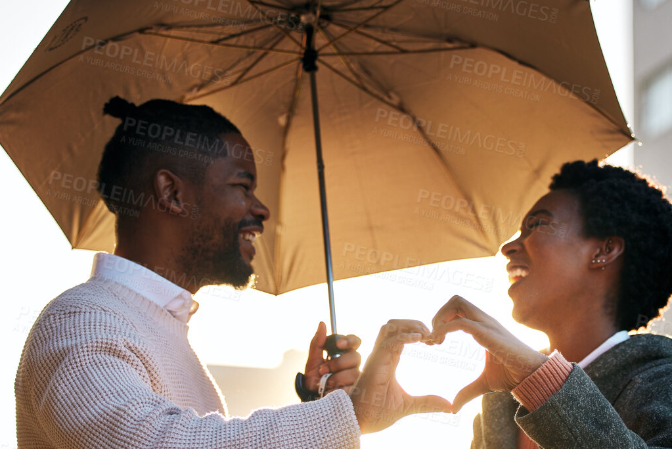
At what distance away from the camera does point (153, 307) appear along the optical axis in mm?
3373

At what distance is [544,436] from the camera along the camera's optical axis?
2937 millimetres

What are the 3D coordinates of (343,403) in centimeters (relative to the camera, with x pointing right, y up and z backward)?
(2, -39, -274)

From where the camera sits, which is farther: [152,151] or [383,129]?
[383,129]

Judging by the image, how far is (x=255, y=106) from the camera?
4.38 m

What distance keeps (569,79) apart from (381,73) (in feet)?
2.14

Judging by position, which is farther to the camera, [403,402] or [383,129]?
[383,129]

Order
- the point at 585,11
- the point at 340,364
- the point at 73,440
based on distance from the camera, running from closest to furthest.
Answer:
the point at 73,440
the point at 340,364
the point at 585,11

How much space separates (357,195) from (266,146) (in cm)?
36

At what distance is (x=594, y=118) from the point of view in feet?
13.5

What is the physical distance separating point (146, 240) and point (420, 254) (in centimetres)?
122

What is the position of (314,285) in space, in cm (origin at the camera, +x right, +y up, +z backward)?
(-7, -22, -445)

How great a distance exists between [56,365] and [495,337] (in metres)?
1.03

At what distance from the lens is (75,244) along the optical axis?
427 cm

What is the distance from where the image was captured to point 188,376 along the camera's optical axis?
132 inches

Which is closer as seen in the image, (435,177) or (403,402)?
(403,402)

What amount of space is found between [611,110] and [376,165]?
84 centimetres

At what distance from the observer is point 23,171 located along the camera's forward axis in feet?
13.6

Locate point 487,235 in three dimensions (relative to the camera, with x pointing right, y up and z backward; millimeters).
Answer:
(539, -37, -4449)

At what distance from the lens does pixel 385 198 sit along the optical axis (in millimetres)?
4389

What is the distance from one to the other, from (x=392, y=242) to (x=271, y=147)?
0.54 meters

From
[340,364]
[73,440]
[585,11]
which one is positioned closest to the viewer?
[73,440]

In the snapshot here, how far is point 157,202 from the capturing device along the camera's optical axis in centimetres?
356
